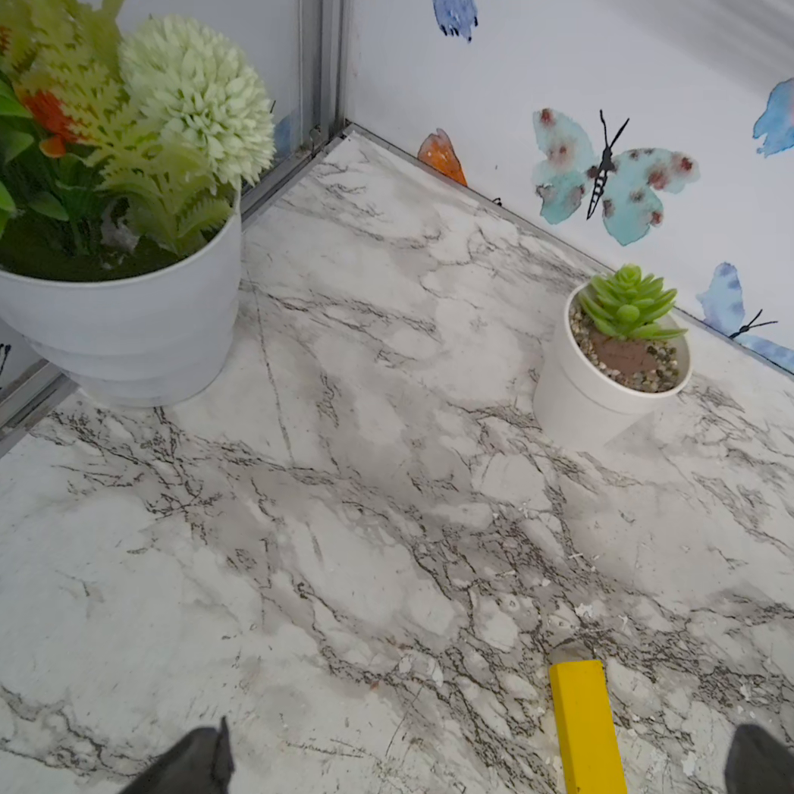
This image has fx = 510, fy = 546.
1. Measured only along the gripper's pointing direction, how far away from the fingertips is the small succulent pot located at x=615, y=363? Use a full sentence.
Only counting the approach direction, the small succulent pot located at x=615, y=363 is forward of the fingertip plane by 0.257 m.
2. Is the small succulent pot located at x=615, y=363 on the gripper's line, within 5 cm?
nope
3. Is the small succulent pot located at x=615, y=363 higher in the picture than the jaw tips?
Yep.
